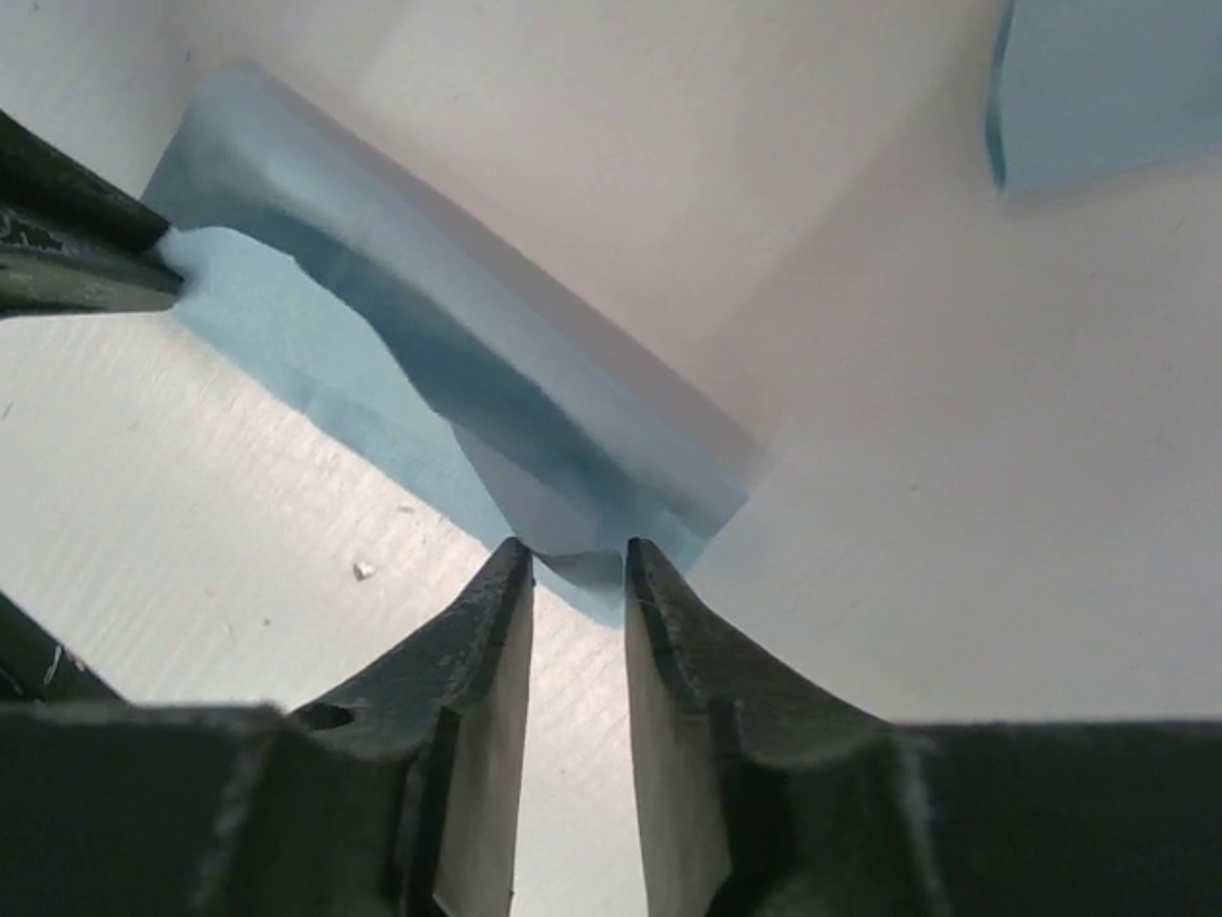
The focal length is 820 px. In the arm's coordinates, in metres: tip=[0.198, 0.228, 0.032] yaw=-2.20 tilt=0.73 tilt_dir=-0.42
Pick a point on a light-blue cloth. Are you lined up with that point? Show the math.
Light-blue cloth: at (430, 352)
Going straight down, the gripper lands at: (598, 521)
Error right in the image ≈ -0.035 m
Error up in the image ≈ 0.035 m
Image right, in the arm's axes = (cos(yaw), sin(yaw)) = (cos(-2.20), sin(-2.20)) = (-0.589, -0.808)
Image up, in the arm's axes = (-sin(yaw), cos(yaw)) = (0.808, -0.589)
Move = error right * image right + error up * image up = -0.035 * (-0.589, -0.808) + 0.035 * (0.808, -0.589) = (0.049, 0.008) m
New position = tip + move = (0.198, 0.228) + (0.049, 0.008) = (0.247, 0.236) m
Distance to move = sqrt(0.049^2 + 0.008^2) = 0.050 m
Lined up (within 0.02 m)? 0.050 >= 0.02, so no
